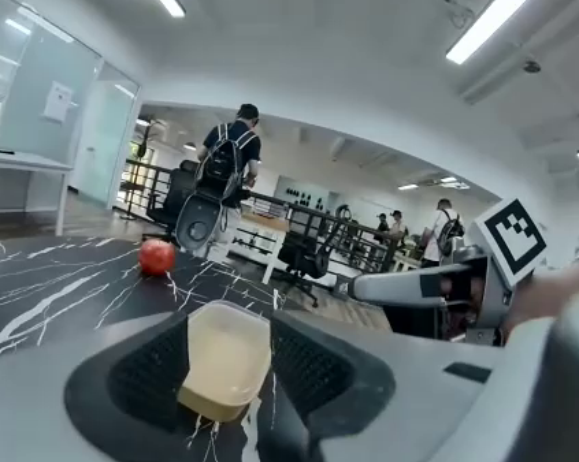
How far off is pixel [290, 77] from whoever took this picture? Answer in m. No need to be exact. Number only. 2.7
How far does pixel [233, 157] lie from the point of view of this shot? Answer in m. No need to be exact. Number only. 1.5
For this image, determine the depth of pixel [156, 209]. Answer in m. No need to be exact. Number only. 2.2
